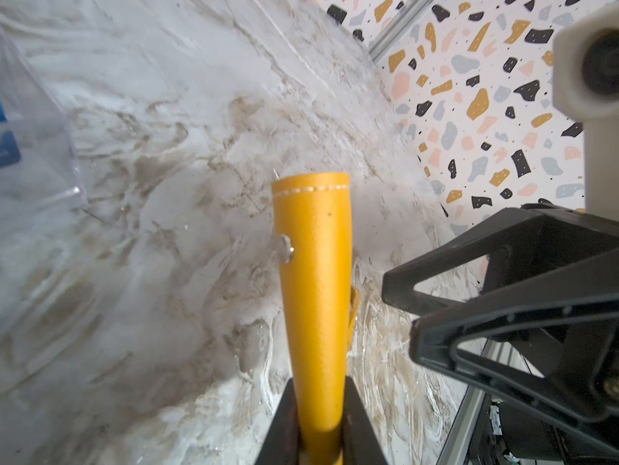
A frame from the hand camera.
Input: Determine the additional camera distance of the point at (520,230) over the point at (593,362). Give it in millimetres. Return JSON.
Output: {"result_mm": 35}
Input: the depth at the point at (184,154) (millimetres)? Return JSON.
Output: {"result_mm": 210}
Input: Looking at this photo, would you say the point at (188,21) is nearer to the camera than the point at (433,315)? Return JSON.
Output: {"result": false}
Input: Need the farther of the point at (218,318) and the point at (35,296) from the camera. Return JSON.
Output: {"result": "point at (218,318)"}
